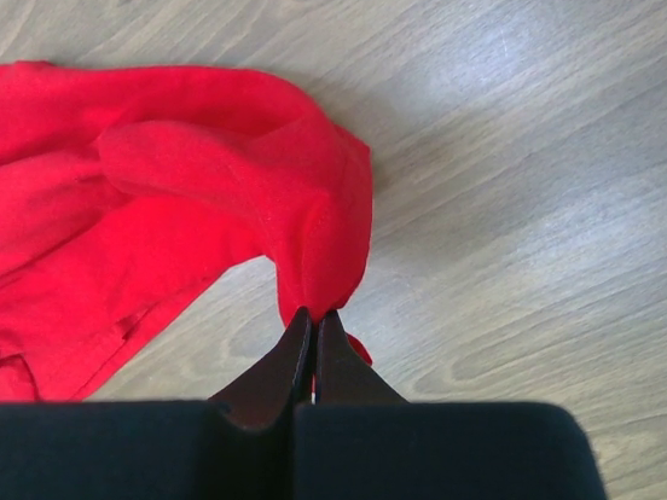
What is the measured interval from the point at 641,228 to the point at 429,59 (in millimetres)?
129

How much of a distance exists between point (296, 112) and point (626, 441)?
247 millimetres

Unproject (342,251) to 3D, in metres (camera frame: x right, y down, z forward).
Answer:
(0.003, 0.001, 0.166)

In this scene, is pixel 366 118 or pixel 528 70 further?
pixel 366 118

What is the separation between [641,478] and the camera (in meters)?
0.255

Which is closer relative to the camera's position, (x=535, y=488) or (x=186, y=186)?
(x=535, y=488)

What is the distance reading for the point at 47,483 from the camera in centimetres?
3.1

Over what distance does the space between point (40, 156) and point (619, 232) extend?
310 millimetres

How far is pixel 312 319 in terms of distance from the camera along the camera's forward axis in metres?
0.136

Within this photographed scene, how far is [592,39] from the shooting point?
8.16 inches

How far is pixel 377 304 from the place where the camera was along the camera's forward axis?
26.7cm

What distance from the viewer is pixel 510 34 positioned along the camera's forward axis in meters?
0.215

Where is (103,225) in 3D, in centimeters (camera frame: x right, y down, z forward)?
(-14.0, -1.5, 28.7)

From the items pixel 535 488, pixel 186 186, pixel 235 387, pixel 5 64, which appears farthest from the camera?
pixel 5 64

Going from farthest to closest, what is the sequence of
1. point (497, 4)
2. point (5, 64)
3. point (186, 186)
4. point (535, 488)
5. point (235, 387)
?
point (5, 64)
point (186, 186)
point (497, 4)
point (235, 387)
point (535, 488)

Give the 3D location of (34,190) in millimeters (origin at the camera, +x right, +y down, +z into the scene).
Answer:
(-172, -34, 272)

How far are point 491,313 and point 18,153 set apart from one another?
0.285 metres

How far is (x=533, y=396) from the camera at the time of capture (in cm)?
25.8

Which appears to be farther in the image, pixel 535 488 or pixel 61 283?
pixel 61 283

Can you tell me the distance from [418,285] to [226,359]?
133 mm

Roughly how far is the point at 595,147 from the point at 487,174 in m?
0.049

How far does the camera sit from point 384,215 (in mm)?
252

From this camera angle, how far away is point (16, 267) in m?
0.301
